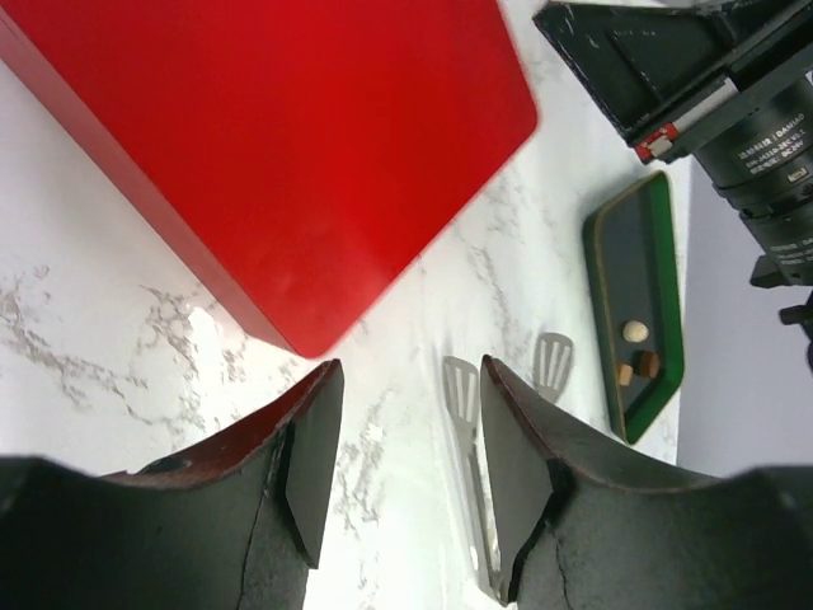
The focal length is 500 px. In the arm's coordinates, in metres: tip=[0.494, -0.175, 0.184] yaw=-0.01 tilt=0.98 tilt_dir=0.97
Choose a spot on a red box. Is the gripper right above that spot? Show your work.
Red box: pixel (297, 142)
Where the gripper would land: (210, 312)
Offset right in the picture ~ 0.023 m
Offset up in the picture ~ 0.087 m
Picture right, in the arm's axes = (cos(yaw), sin(yaw)) = (cos(-0.01), sin(-0.01)) = (1.000, -0.010)
Picture up, in the arm's axes = (-sin(yaw), cos(yaw)) = (0.010, 1.000)
Move = offset right * picture right + offset up * picture up = 0.023 * (1.000, -0.010) + 0.087 * (0.010, 1.000) = (0.024, 0.087) m
Goal = tip + move = (0.494, -0.175) + (0.024, 0.087) = (0.518, -0.088) m
Distance to move = sqrt(0.024**2 + 0.087**2) = 0.090 m
Lined up (within 0.02 m)? 0.090 >= 0.02, so no
